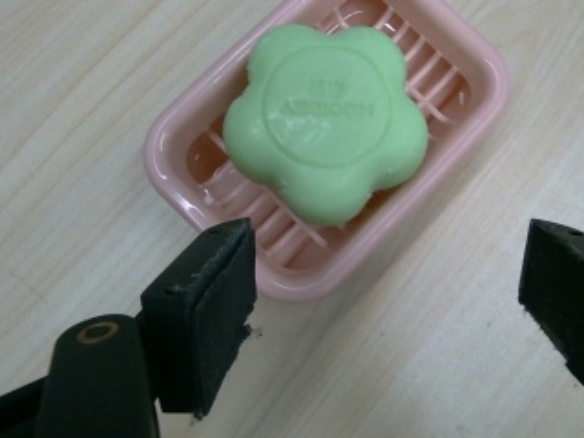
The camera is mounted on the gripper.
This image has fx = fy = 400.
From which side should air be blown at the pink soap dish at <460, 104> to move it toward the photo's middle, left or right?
right

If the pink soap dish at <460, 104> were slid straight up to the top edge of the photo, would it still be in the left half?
no

